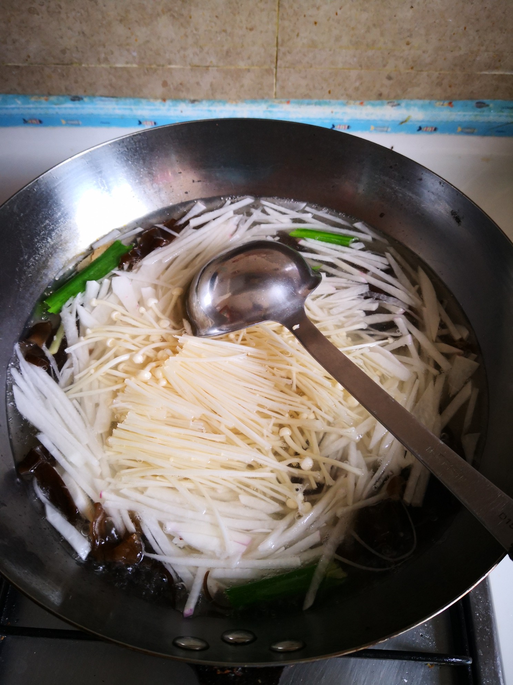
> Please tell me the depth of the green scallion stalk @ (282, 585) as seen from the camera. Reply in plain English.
The z-distance from the camera to the green scallion stalk @ (282, 585) is 0.295 m.
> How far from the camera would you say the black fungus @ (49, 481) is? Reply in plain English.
The depth of the black fungus @ (49, 481) is 0.319 m.
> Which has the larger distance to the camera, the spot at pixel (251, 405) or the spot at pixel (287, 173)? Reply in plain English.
Of the spot at pixel (251, 405) and the spot at pixel (287, 173), the more distant from the viewpoint is the spot at pixel (287, 173).
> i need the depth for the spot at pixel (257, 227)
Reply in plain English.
The depth at the spot at pixel (257, 227) is 0.436 m.
